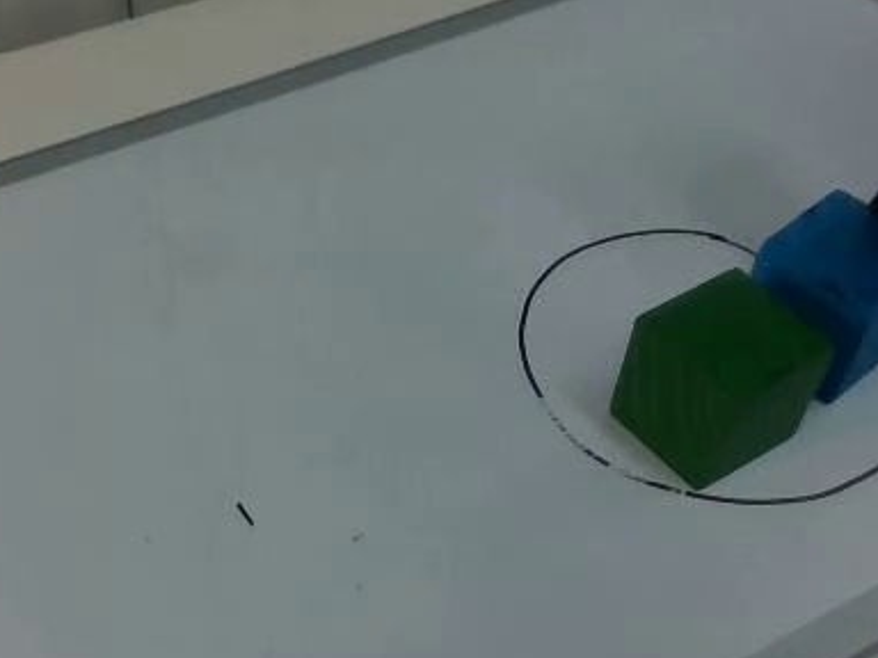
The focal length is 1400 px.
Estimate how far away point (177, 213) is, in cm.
61.6
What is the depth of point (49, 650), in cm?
46.5
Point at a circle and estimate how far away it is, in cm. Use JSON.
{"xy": [581, 307], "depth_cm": 57.7}
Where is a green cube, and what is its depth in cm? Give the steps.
Position in the image: (723, 368)
Edges: (649, 449), (782, 303)
Apparent size = √((782 - 649)² + (449 - 303)²) = 197 px
Physical size ≈ 6.8 cm
Depth = focal length × physical size / apparent size = 1400 × 6.8 / 197 = 48.3 cm
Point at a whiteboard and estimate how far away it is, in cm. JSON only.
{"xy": [298, 622], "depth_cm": 47.2}
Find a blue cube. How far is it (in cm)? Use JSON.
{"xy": [847, 268], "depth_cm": 50.9}
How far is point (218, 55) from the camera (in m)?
0.709
